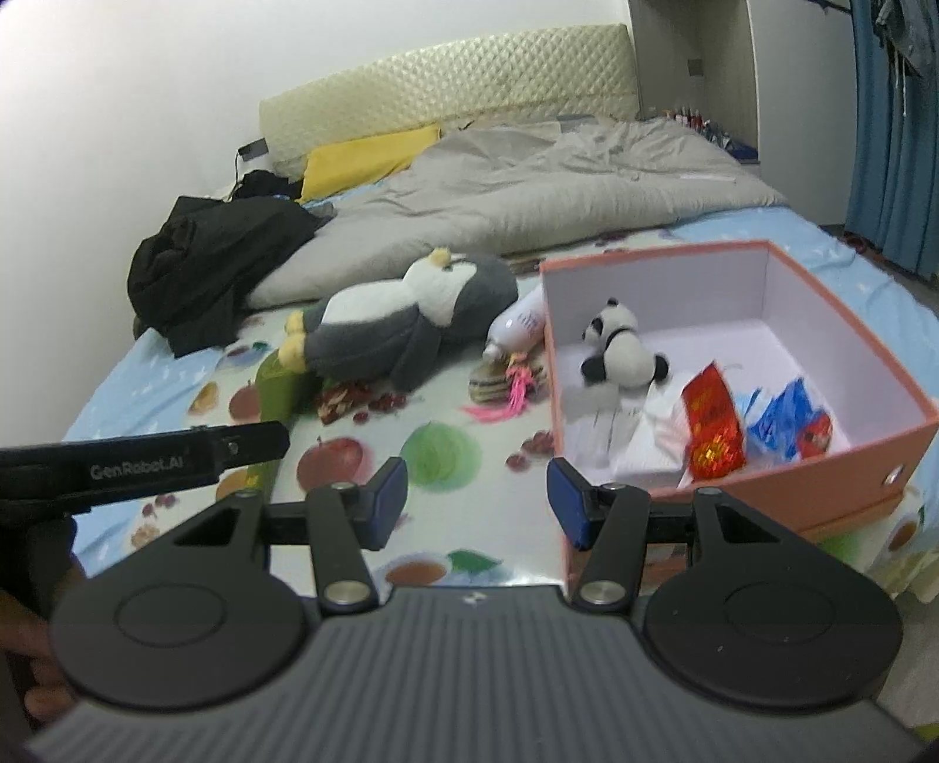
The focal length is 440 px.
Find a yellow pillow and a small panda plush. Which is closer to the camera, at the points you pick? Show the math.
Yellow pillow: at (344, 165), depth: about 168.8 cm
Small panda plush: at (624, 361), depth: about 44.2 cm
Compare the depths: 44.2 < 168.8
Closer: small panda plush
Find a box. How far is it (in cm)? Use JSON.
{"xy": [741, 306], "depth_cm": 49.8}
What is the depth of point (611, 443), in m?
0.402
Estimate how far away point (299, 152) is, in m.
1.831
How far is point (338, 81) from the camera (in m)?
1.658
